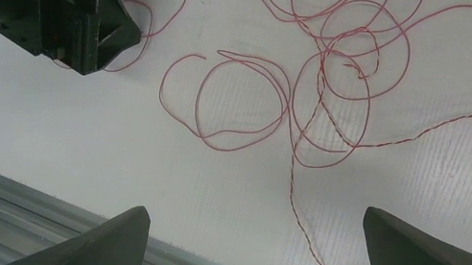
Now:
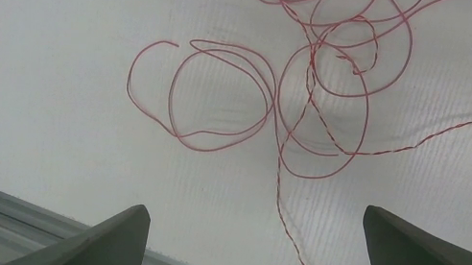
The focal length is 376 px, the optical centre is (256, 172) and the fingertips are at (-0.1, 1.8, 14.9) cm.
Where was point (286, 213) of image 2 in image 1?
[298, 208]
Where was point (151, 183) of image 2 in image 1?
[176, 182]
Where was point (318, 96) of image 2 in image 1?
[328, 99]
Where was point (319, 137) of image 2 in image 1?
[329, 136]
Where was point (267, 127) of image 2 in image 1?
[282, 127]
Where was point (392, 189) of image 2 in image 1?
[396, 180]
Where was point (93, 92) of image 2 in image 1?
[129, 100]
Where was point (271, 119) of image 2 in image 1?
[286, 120]
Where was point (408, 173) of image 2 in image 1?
[409, 165]
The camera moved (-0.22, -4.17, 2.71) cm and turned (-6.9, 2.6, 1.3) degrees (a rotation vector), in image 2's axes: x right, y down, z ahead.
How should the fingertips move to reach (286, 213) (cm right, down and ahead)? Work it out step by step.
In image 1: (298, 208)
Lens distortion: small
Without the rotation = (298, 208) rotated by (6.9, -2.6, -1.3) degrees = (281, 162)
Disparity in y = 162 - 213 = -51 px
Pixels from centre = 162 - 172 = -10 px
Depth = (focal length * move down - pixels from centre * move ahead) / disparity = (376 * (-4.17) - (-10) * 2.71) / (-51) = (-1567.92 - (-27.1)) / (-51) = -1540.82 / (-51) = 30.2 cm
Right of the camera = (x - centre x) * depth / focal length = (286 - 256) * 30.2 / 376 = 2.4 cm
Down from the camera = (y - centre y) * depth / focal length = (213 - 172) * 30.2 / 376 = 3.3 cm
Offset = (right, down, depth) - fingertips = (2.4, 3.3, 30.2) - (-0.1, 1.8, 14.9) = (2.5, 1.5, 15.3) cm
If I closed now, would that point be between the fingertips? no
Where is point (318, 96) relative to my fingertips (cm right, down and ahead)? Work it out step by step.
In image 1: (328, 99)
Lens distortion: small
Without the rotation = (328, 99) rotated by (6.9, -2.6, -1.3) degrees = (310, 50)
Disparity in y = 50 - 96 = -46 px
Pixels from centre = 50 - 172 = -122 px
Depth = (focal length * move down - pixels from centre * move ahead) / disparity = (376 * (-4.17) - (-122) * 2.71) / (-46) = (-1567.92 - (-330.62)) / (-46) = -1237.3 / (-46) = 26.9 cm
Right of the camera = (x - centre x) * depth / focal length = (318 - 256) * 26.9 / 376 = 4.4 cm
Down from the camera = (y - centre y) * depth / focal length = (96 - 172) * 26.9 / 376 = -5.4 cm
Offset = (right, down, depth) - fingertips = (4.4, -5.4, 26.9) - (-0.1, 1.8, 14.9) = (4.5, -7.2, 12.0) cm
If I closed now, would that point be between the fingertips? no
